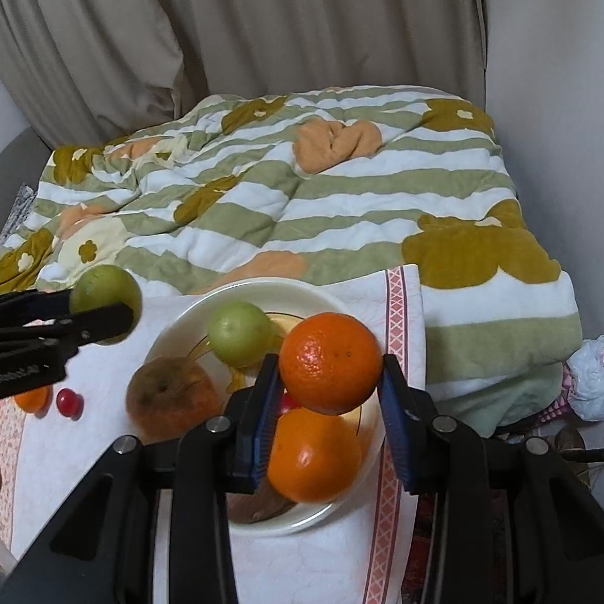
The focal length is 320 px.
Prompt: Is it wrong to say the orange located at x=331, y=356 isn't to the left of the red fruit located at x=70, y=402?
(a) yes (b) no
Response: b

Prompt: A rangefinder aimed at the orange located at x=331, y=356 accidentally measured the red fruit located at x=70, y=402 instead. Is the resulting reading for the orange located at x=331, y=356 too high or too low?
(a) too high (b) too low
Response: a

Prompt: Placing cropped thumbnails of the orange located at x=331, y=356 and the red fruit located at x=70, y=402 side by side in their original left-to-right order, which would be at the left end, the red fruit located at x=70, y=402 or the orange located at x=331, y=356?
(a) the red fruit (b) the orange
Response: a

Prompt: Would shoving the white bag located at x=589, y=400 rightward bring it closer to the middle of the picture?
(a) yes (b) no
Response: b

Prompt: A laser rangefinder at the camera fires one pulse that strikes both the orange located at x=331, y=356 and the red fruit located at x=70, y=402. Does the reflection off the orange located at x=331, y=356 come back earlier?
(a) yes (b) no
Response: a

